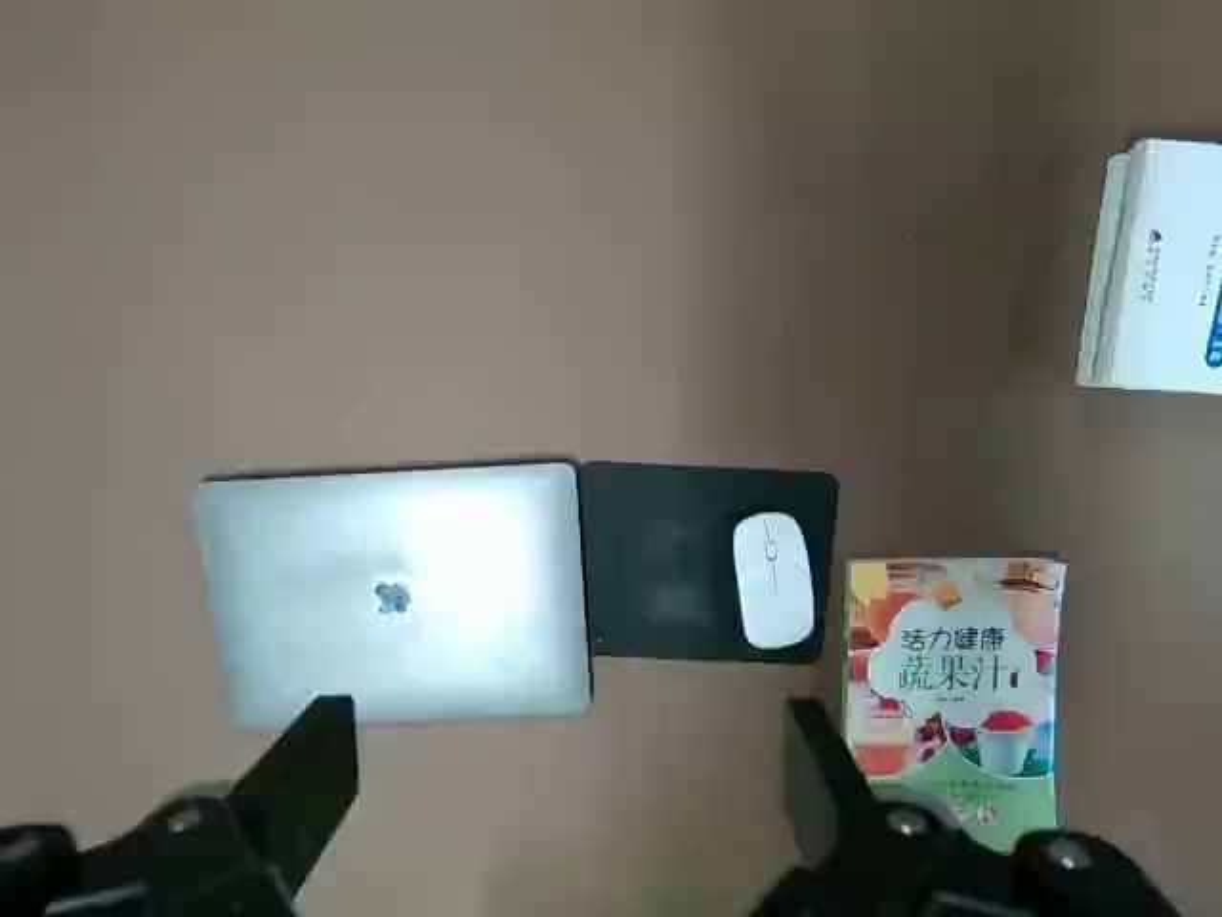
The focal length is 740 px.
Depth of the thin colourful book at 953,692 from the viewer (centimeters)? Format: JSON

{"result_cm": 60.7}

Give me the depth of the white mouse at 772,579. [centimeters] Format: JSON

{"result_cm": 58.1}

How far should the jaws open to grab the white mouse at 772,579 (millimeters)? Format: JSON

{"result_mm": 57}

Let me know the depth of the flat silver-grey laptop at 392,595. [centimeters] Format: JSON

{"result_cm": 60.0}

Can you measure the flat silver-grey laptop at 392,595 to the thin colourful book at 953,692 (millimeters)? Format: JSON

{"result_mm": 467}

